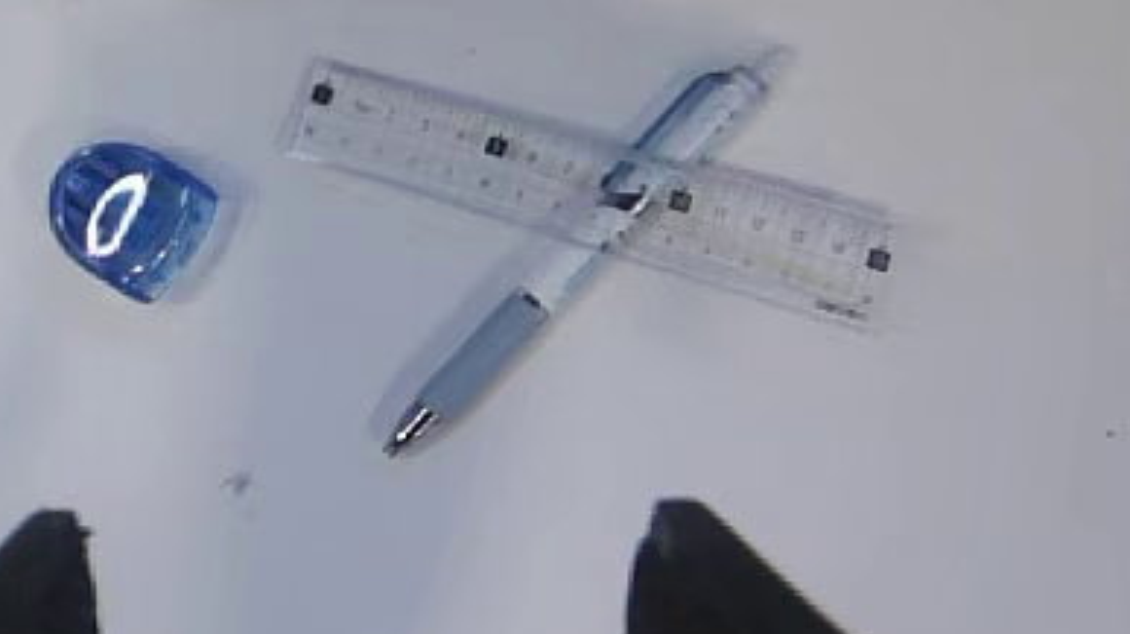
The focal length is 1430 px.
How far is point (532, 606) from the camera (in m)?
0.369
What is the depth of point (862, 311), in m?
0.370
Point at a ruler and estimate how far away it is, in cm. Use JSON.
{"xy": [789, 243], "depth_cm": 36.9}
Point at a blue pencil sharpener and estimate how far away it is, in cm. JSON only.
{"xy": [129, 211], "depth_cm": 37.0}
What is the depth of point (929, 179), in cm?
37.5
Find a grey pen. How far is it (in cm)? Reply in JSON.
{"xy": [713, 109], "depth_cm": 37.4}
